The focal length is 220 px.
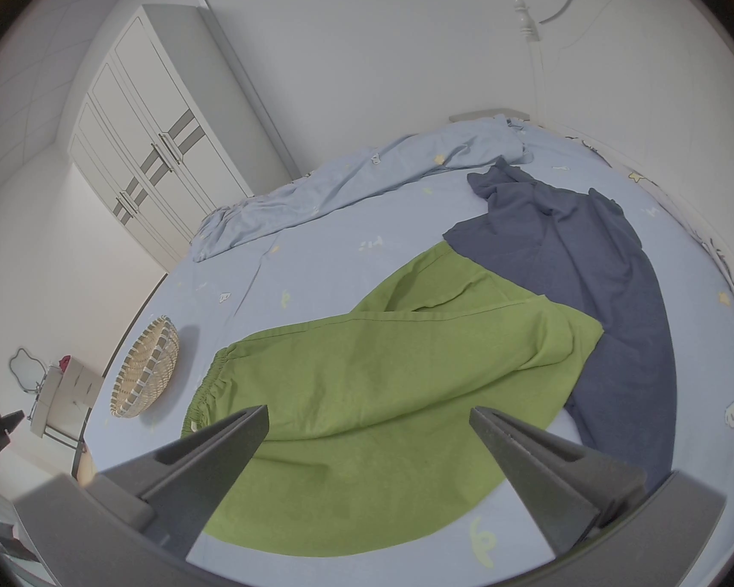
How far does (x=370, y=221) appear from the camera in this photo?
1.641ft

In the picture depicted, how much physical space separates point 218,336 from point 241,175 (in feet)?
3.574

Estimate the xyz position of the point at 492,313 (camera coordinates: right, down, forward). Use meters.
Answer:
(0.140, 0.021, 0.225)

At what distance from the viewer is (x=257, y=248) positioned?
0.644m

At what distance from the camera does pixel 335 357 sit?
252 mm

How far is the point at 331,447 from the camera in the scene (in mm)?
198

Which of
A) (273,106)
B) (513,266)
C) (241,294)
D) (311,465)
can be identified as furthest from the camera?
(273,106)

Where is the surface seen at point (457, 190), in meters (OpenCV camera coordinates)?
(0.211, -0.241, 0.471)

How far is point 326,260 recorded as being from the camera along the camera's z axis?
0.454m

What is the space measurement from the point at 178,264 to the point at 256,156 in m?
0.818

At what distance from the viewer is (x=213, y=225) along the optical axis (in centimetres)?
93.6

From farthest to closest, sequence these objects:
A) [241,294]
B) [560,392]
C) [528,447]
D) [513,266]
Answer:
[241,294]
[513,266]
[560,392]
[528,447]

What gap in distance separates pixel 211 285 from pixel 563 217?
2.904 ft

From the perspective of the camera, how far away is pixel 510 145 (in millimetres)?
475

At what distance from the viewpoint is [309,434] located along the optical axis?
201 mm

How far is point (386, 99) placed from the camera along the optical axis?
1.108m

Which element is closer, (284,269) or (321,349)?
(321,349)

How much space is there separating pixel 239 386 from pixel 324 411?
0.161m

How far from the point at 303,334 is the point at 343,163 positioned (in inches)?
26.03

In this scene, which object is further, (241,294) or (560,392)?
(241,294)

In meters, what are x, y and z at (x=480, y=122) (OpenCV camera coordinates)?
(0.383, -0.581, 0.589)

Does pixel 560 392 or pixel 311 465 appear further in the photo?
pixel 311 465

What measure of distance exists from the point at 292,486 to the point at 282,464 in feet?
0.085
